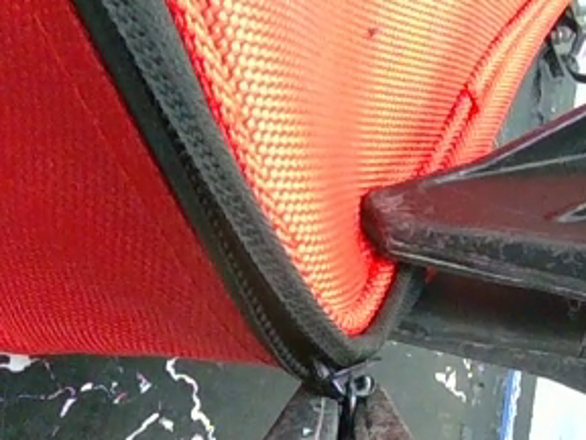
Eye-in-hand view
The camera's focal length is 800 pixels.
The depth of point [76, 68] is 10.2 cm.
The depth of point [137, 190] is 11.4 cm.
The depth of point [483, 221] is 14.8 cm.
The depth of point [308, 430] is 11.4 cm.
